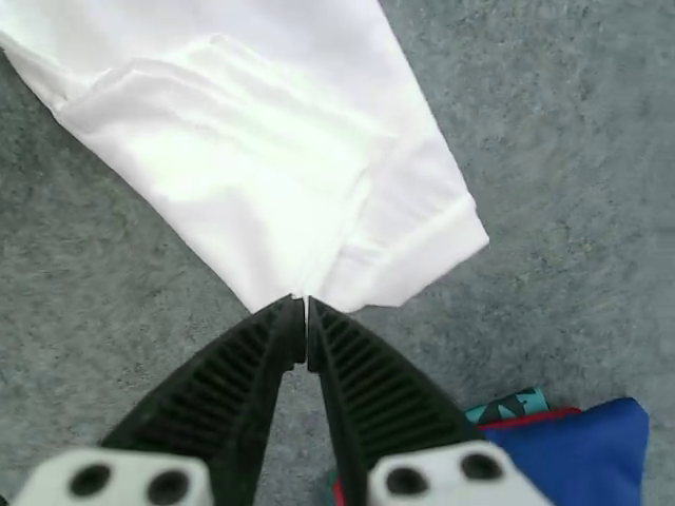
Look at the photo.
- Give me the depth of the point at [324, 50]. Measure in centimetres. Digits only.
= 20.6
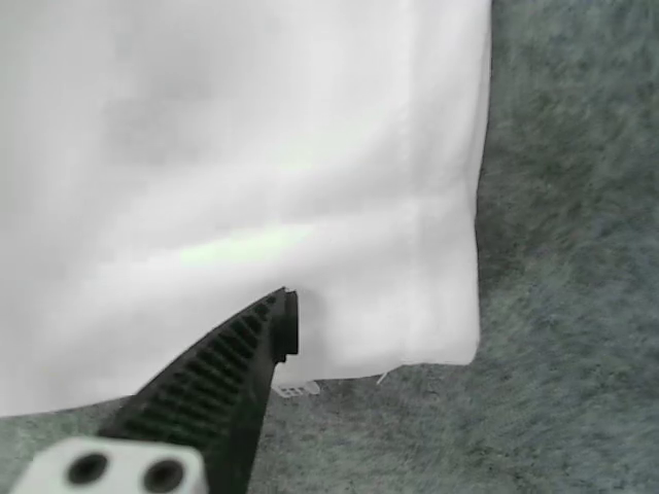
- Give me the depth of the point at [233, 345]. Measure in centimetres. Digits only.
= 10.6
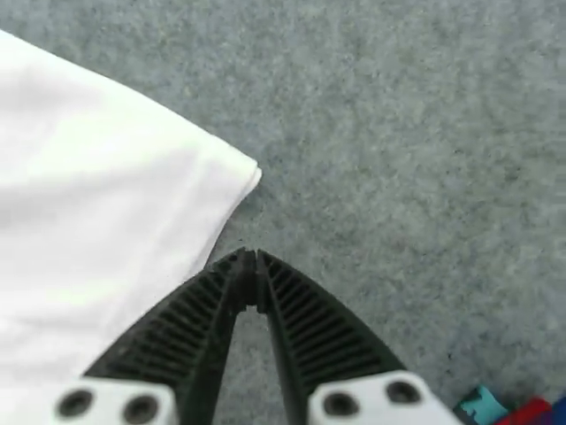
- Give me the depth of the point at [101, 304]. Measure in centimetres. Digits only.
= 15.3
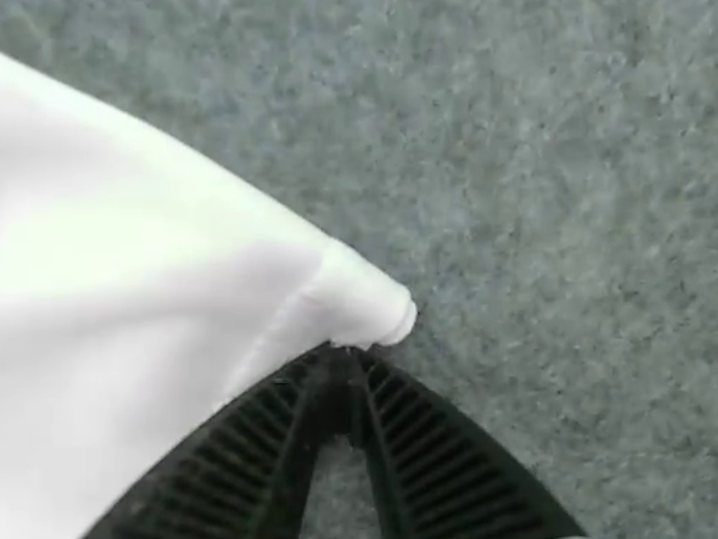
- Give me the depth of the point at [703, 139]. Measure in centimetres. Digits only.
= 12.1
